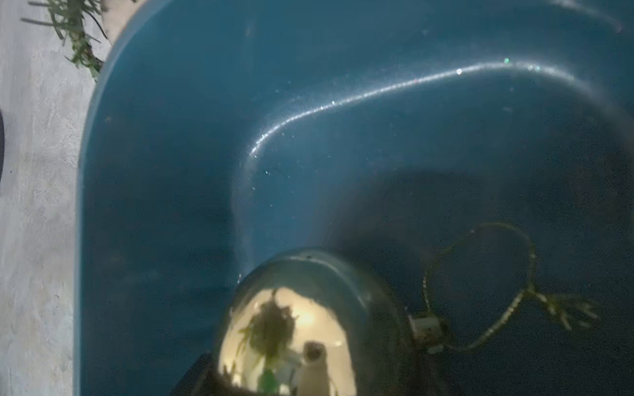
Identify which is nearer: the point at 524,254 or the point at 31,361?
the point at 524,254

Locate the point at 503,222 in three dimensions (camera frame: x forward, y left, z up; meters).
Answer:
(0.093, -0.053, -0.006)

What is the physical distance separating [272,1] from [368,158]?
0.191ft

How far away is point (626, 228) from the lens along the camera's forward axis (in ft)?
0.26

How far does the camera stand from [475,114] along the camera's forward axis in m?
0.10

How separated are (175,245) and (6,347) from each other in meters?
0.43

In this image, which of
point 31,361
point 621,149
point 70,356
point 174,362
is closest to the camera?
point 621,149

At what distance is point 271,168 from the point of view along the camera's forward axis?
5.49 inches

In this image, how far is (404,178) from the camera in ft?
0.36

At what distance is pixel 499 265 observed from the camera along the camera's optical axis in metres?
0.10

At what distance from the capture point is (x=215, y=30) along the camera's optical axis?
0.08 meters

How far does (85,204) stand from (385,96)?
10.6 centimetres

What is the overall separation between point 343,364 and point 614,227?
0.241 ft

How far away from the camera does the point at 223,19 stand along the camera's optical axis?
3.19 inches

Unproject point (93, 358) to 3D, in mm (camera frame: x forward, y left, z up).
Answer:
(112, 76, -50)

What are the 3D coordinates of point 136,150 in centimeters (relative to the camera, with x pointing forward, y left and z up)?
(11.0, 6.2, 1.6)

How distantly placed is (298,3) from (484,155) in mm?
66

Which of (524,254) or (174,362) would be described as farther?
(174,362)

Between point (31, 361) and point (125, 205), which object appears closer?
point (125, 205)

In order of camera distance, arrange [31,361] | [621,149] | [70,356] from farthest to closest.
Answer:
[31,361] → [70,356] → [621,149]

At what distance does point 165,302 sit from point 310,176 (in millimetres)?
73

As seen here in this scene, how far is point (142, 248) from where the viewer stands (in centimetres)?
12.2

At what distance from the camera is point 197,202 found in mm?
134
